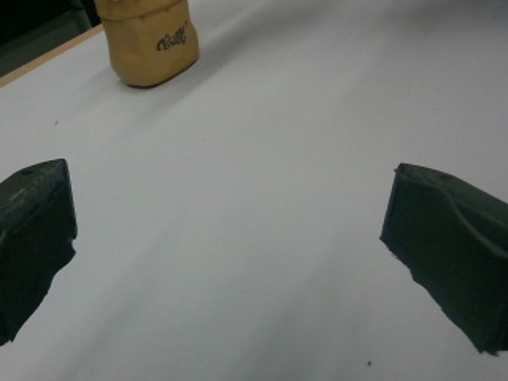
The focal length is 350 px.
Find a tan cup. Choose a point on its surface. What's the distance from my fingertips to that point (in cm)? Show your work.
Where the fingertips would meet: at (235, 196), depth ≈ 11.2 cm
Tan cup: at (151, 35), depth ≈ 28.2 cm
Forward = object depth - fingertip depth = 28.2 - 11.2 = 17.0 cm
Right of the fingertips ≈ -5.4 cm
Down from the fingertips ≈ -12.9 cm
Total distance = √(forward² + right² + down²) = √(17.0² + (-5.4)² + (-12.9)²) = 22.0 cm
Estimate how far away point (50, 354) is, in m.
0.149
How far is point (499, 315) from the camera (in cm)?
6.4
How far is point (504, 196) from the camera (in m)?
0.162
